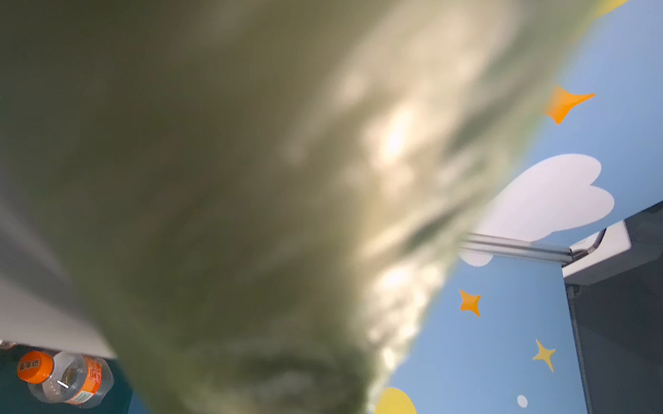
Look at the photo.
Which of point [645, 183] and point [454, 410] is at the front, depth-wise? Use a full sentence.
Of point [645, 183] and point [454, 410], the camera is closer to point [645, 183].
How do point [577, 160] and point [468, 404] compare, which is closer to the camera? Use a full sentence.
Between point [577, 160] and point [468, 404], the one that comes first in depth is point [577, 160].
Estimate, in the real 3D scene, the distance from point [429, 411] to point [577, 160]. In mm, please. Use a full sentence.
The actual distance between point [429, 411] and point [577, 160] is close to 512 mm.
